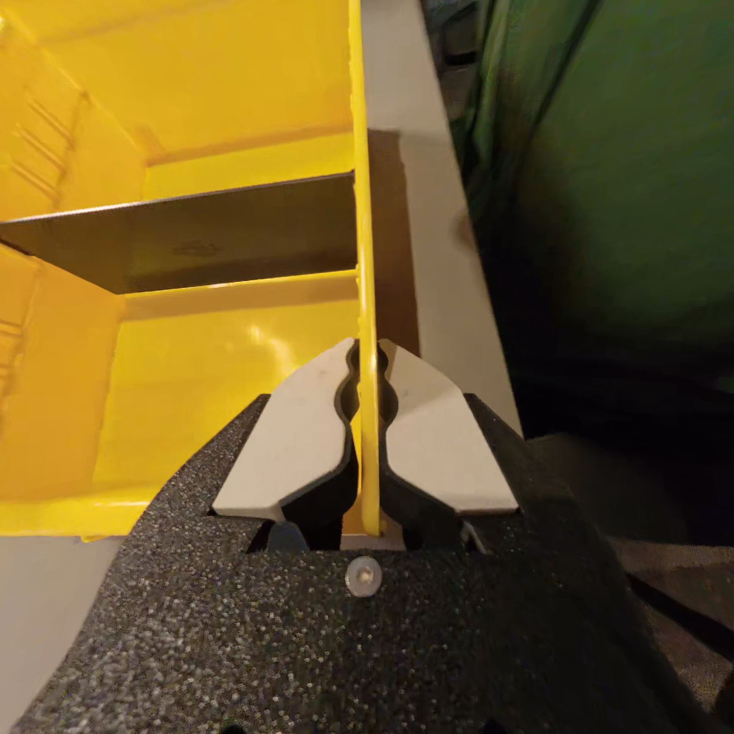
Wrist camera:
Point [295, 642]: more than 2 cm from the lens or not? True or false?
True.
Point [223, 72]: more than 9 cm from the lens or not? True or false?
True.
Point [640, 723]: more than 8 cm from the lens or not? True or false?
False.
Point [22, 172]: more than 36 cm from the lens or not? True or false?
False.
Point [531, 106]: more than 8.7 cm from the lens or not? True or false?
True.
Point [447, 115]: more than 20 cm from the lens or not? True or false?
True.
